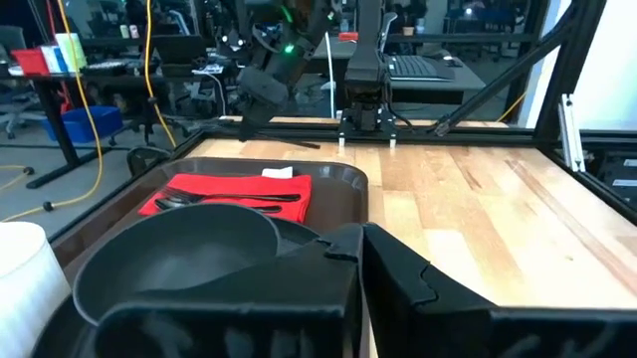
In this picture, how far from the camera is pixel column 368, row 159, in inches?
24.5 in

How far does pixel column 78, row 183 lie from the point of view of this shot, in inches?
90.6 in

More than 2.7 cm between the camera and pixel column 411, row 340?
yes

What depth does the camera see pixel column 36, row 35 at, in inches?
119.4 in

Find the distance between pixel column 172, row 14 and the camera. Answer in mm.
2866 mm

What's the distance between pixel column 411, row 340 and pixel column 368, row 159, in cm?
57.0 cm

